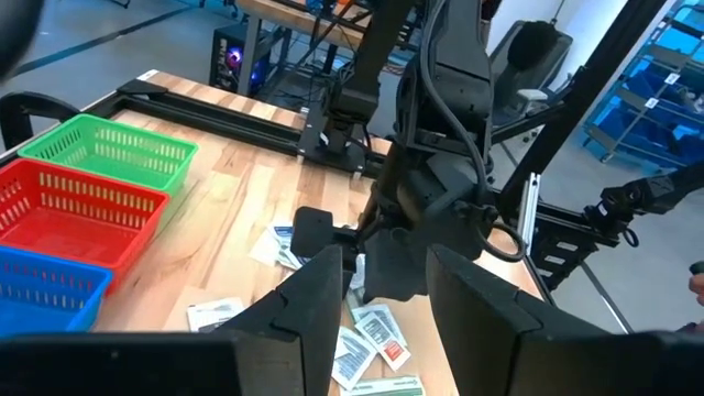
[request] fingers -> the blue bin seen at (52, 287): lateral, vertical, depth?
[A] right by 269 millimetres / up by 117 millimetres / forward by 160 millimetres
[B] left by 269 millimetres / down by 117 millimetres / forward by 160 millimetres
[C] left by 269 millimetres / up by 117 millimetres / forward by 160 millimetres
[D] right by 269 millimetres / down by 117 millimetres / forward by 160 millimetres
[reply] B
